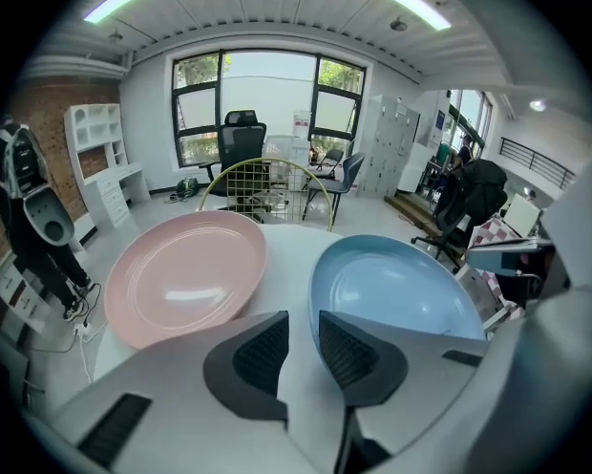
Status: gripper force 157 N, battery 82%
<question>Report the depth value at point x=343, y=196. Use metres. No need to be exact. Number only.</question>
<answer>2.4</answer>
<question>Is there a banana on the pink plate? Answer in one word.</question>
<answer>No</answer>
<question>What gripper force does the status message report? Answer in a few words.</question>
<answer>157 N</answer>
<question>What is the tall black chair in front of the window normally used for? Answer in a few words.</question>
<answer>Sitting on</answer>
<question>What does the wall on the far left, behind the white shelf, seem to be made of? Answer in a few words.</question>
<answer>Brick</answer>
